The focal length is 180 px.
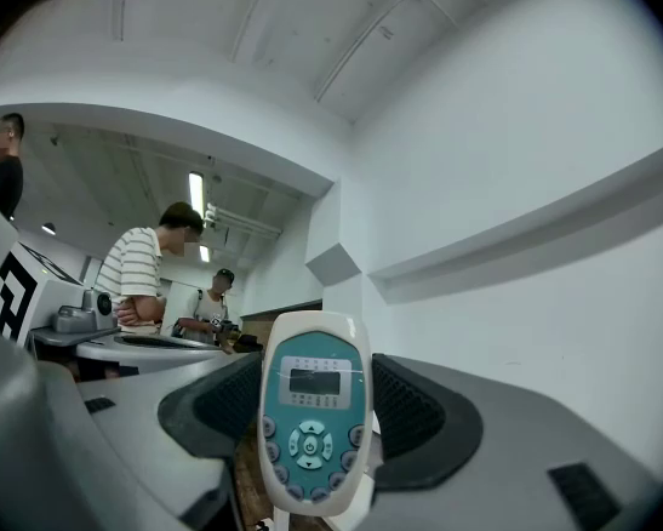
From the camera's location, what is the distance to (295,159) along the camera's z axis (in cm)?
107.0

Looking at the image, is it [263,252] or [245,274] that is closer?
[263,252]

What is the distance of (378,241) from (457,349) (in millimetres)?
629

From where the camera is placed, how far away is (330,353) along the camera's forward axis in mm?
84

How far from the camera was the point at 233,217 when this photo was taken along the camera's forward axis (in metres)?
2.754

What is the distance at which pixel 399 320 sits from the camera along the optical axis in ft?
2.994

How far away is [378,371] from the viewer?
3.23 inches

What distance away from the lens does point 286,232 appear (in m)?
2.890

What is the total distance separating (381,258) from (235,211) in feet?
10.824

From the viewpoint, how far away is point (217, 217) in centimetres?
268.1

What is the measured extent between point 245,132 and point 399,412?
1.346m

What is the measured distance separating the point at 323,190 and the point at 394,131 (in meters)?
0.659

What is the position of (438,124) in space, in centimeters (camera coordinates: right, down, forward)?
(57.7, -74.1, 76.3)

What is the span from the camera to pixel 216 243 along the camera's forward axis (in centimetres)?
368.8

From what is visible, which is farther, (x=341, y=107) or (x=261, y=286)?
(x=261, y=286)

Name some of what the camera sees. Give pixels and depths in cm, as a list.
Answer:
- remote [310, 424]: 6.8 cm

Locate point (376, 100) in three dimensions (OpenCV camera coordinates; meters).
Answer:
(0.457, -1.575, 1.387)

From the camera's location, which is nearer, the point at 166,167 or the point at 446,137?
the point at 446,137
